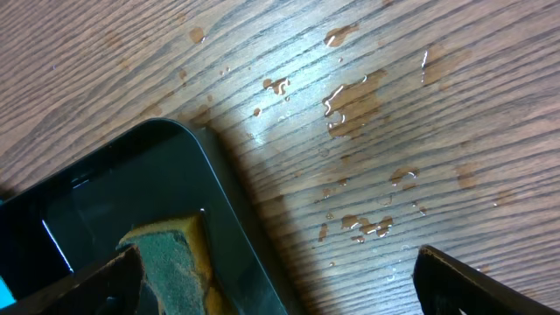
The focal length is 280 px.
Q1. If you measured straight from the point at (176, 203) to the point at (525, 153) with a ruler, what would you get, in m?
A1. 0.224 m.

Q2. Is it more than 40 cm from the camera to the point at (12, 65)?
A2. No.

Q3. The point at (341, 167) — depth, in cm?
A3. 18.3 cm.

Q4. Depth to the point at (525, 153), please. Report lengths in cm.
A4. 16.1 cm.

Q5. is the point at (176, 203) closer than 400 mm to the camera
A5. Yes.

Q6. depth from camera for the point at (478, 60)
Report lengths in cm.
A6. 15.6 cm.

